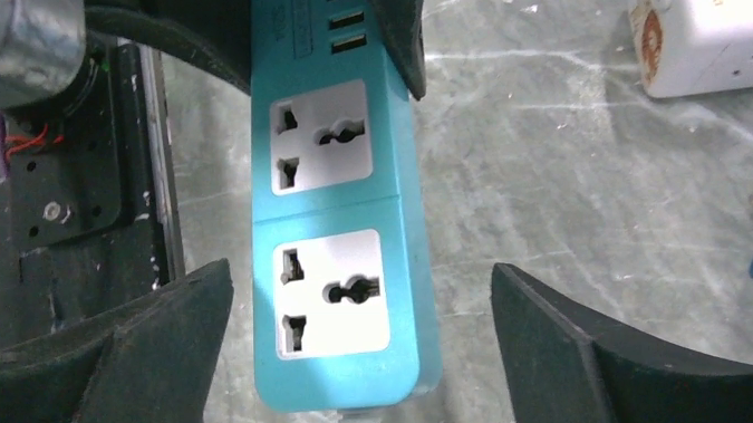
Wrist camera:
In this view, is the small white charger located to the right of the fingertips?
Yes.
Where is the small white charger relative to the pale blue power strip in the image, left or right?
right
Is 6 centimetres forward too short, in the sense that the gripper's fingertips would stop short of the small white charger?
Yes.
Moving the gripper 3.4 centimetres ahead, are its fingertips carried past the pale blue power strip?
No.
